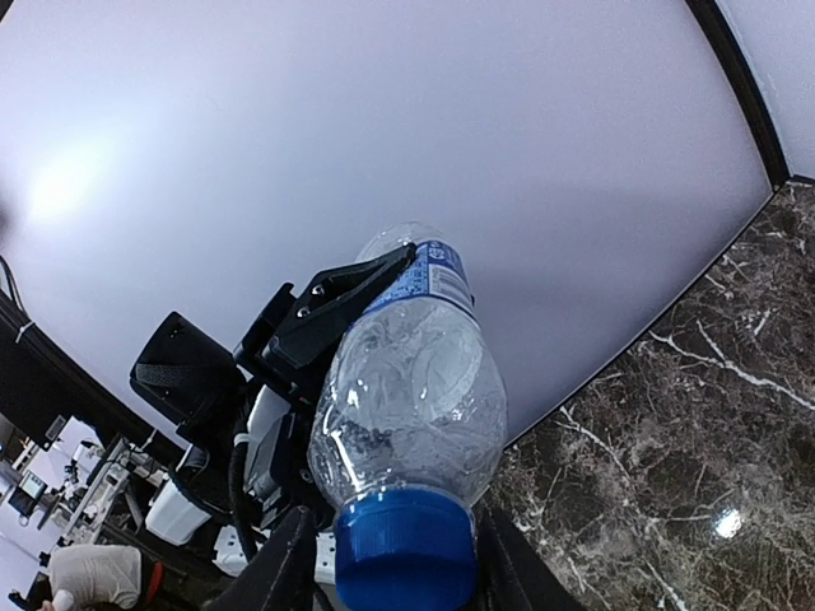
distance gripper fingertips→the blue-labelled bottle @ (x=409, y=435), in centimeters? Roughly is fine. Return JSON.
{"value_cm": 2}
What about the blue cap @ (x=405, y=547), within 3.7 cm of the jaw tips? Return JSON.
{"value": true}
